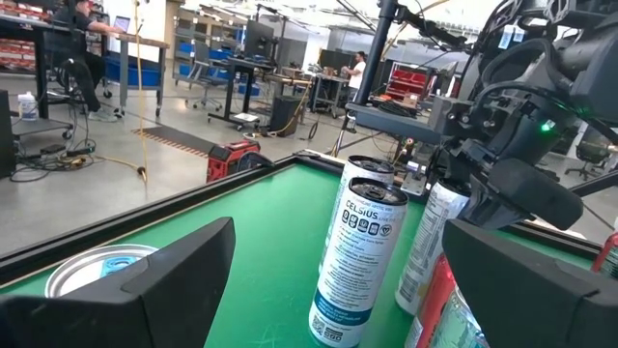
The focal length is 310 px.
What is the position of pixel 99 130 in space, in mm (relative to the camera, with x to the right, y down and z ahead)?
(-1930, -420, 2824)

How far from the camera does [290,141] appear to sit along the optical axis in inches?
137.78

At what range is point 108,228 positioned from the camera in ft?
1.212

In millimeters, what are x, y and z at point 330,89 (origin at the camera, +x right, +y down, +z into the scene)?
(278, -1282, 4581)

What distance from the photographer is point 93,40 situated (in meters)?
3.277

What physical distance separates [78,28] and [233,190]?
10.659 ft

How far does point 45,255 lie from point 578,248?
872 mm

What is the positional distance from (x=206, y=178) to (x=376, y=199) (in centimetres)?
222.5

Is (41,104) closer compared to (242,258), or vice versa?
(242,258)

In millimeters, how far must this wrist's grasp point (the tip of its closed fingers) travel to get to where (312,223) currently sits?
406

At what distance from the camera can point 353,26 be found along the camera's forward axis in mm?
4293

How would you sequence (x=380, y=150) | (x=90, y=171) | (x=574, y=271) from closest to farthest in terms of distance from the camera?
(x=574, y=271), (x=90, y=171), (x=380, y=150)

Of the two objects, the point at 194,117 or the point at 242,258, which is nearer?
the point at 242,258

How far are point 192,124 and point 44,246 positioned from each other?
3560 mm

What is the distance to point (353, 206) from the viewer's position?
24.7 centimetres

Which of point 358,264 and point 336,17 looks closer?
point 358,264

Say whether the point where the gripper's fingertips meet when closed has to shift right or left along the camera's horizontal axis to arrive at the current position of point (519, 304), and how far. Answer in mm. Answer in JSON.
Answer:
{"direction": "right", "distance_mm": 40}

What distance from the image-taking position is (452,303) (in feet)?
0.668

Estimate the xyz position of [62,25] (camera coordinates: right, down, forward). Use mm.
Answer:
(-2183, -1324, 2708)

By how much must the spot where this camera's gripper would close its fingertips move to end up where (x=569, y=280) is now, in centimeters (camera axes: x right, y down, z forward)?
(4.4, 0.3, -4.5)

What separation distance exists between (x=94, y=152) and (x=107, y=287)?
2826 millimetres

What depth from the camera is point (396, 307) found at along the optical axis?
1.170 feet

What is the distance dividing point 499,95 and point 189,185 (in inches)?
84.09

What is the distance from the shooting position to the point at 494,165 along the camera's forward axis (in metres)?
0.271

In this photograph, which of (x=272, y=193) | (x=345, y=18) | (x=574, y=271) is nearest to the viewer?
(x=574, y=271)

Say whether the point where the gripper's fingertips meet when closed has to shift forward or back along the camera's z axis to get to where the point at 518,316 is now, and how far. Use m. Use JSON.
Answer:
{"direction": "back", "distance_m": 0.035}

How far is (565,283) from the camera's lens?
0.063 metres
